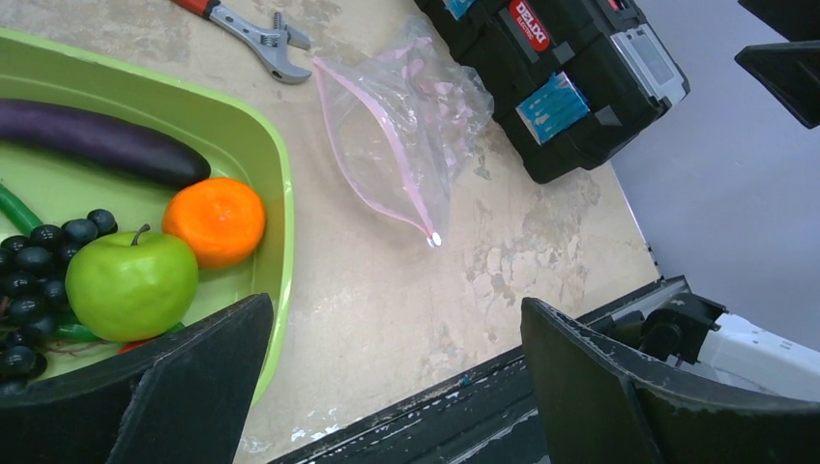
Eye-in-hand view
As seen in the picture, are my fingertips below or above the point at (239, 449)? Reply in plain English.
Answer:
The fingertips appear above the point at (239, 449) in the picture.
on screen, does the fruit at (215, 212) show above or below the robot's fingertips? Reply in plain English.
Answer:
In the image, the fruit at (215, 212) is above the robot's fingertips.
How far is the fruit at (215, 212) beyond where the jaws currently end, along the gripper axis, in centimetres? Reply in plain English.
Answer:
The fingertips would draw even with the fruit at (215, 212) after a forward move of 16.3 centimetres.
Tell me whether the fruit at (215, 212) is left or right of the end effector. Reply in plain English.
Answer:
Compared with the jaws, the fruit at (215, 212) is off to the left.
